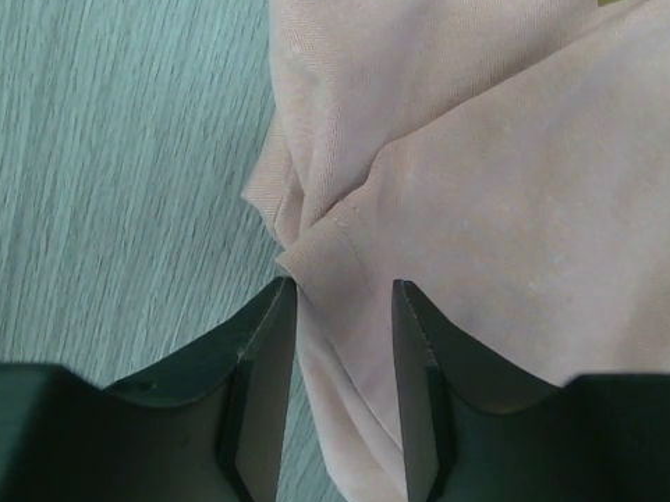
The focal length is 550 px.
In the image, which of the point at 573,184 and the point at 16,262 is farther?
the point at 16,262

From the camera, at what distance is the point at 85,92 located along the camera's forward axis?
0.563 feet

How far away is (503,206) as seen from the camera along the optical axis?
16.9 centimetres

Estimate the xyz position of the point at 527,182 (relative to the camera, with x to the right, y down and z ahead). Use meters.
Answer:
(0.060, -0.021, 0.166)

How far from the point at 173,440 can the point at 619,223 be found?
0.535 feet

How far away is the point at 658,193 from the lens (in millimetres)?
167

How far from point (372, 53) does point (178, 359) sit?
9.7 centimetres

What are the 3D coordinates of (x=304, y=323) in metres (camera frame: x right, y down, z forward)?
(-0.009, 0.022, 0.169)

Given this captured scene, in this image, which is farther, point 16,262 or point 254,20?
point 16,262

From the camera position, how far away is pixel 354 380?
0.597ft

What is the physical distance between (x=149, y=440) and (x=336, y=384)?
0.137m

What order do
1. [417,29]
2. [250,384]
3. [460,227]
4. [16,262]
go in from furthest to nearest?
[16,262] → [460,227] → [417,29] → [250,384]

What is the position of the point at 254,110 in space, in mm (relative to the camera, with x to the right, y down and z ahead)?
(-25, -44, 170)

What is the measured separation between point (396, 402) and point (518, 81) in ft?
0.369

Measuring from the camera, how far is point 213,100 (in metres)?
0.170

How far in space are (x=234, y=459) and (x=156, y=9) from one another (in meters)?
0.140

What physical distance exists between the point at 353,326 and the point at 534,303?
61 mm

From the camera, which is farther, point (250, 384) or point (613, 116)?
point (613, 116)

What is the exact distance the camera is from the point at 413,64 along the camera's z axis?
0.506ft

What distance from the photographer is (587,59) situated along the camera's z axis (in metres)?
0.152

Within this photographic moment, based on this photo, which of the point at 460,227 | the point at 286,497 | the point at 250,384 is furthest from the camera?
the point at 286,497

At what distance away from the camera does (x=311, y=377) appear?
0.183 metres

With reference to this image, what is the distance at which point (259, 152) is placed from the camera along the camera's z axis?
17.5 centimetres
